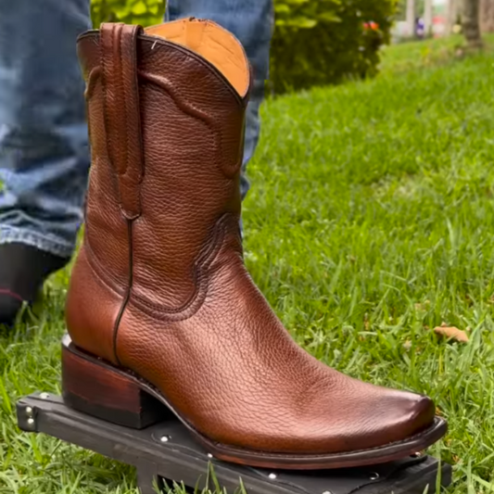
Give me the range from the camera to the boot heel. In cm, please. Say it as you would aloud. One hundred four centimetres.
How far into the scene is the boot sole, counting from the camera in cm? Say it as you would aloud. One hundred three centimetres.
i need the depth for the leather pull tab
In cm, please. Say it as you would aloud. One hundred centimetres.
What's the 3D distance the boot sole @ (x=154, y=408) to the cowboy boot shaft @ (x=151, y=174) in cm? Say it as you would aloud. Seventeen centimetres.
In this picture, how far from the camera is pixel (x=59, y=83) in cm? Say it as you would aloud. One hundred thirty-three centimetres.
Depth to pixel (x=194, y=138), please. In cm, please. Say it as you would aloud. One hundred centimetres.
If I drew a straight line from the boot heel @ (x=106, y=391) to the brown leather cowboy boot @ (x=196, y=272), how long would it be in cm? Say it as you would aloud. Eleven centimetres.
